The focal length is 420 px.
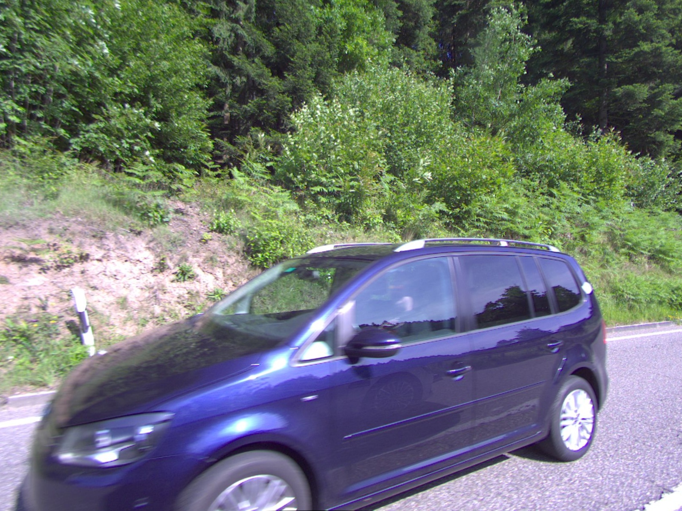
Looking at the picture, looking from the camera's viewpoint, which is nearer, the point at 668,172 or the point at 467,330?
the point at 467,330

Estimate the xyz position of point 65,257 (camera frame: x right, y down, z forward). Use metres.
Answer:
(-3.89, 0.03, 5.76)

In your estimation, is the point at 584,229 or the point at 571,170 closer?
the point at 584,229

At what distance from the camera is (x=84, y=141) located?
8622 mm

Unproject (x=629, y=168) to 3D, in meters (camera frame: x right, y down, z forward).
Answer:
(12.81, -3.73, 19.32)

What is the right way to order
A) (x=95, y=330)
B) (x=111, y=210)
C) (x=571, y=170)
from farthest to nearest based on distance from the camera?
1. (x=571, y=170)
2. (x=111, y=210)
3. (x=95, y=330)

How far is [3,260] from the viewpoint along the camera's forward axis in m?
5.36

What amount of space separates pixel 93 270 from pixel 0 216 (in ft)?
4.47

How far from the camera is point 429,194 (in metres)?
11.7

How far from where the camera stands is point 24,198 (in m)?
6.28

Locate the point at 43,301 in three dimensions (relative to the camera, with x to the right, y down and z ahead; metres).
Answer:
(-3.79, 0.56, 5.17)

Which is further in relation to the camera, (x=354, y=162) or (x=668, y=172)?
(x=668, y=172)

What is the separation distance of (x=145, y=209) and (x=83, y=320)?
2.24 m

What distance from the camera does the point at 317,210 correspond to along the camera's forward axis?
914 centimetres

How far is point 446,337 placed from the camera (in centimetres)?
266

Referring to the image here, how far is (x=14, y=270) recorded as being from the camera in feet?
17.6

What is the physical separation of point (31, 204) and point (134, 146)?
12.1 ft

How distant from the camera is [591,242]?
12.6 m

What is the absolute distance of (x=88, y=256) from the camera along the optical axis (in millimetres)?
5927

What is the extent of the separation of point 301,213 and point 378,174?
110 inches

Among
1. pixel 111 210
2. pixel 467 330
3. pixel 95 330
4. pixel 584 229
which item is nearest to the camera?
pixel 467 330

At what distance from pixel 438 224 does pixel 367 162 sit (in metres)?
2.43

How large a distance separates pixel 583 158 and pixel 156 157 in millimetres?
13929
